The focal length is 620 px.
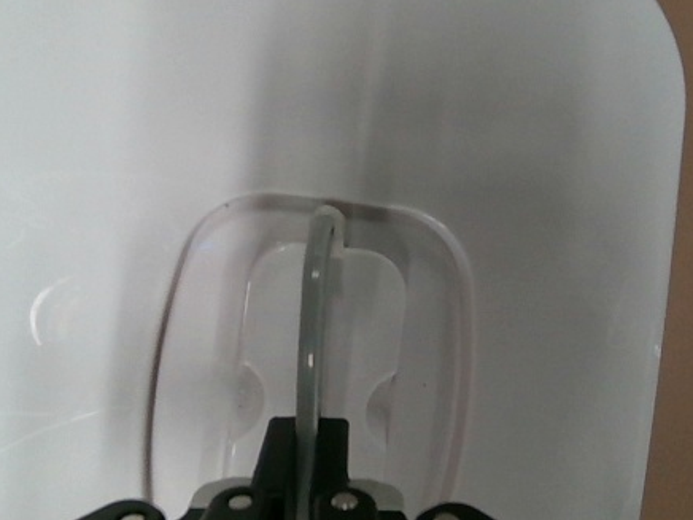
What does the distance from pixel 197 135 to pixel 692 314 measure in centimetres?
31.7

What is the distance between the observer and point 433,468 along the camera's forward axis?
20.5 cm

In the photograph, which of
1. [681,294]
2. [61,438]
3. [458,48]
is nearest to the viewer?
[61,438]

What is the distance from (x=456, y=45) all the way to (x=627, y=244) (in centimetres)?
9.3

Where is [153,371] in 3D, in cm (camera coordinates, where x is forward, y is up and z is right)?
(18.9, -3.4, -5.9)

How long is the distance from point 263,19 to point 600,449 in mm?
184

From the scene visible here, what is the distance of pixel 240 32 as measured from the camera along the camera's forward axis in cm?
18.9

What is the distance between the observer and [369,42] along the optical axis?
0.643 ft

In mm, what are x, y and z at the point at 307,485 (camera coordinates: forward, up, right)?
(148, -53, -9)

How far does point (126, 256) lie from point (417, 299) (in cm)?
9.3

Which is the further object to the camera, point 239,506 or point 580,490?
point 580,490

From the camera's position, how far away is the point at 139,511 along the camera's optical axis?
4.52 inches

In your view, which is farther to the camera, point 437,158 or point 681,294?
point 681,294

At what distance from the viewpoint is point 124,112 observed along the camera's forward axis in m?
0.183

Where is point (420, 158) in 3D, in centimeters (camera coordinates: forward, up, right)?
(20.2, 3.4, 2.4)

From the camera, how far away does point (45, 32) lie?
177 mm

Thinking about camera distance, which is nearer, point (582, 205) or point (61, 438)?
point (61, 438)

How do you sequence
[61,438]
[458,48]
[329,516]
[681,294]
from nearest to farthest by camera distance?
[329,516] → [61,438] → [458,48] → [681,294]

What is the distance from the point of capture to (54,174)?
0.177 meters

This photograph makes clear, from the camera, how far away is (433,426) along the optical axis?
20.6 centimetres

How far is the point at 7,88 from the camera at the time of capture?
0.174m

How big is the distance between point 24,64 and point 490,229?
0.154m

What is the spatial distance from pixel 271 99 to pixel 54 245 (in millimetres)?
78
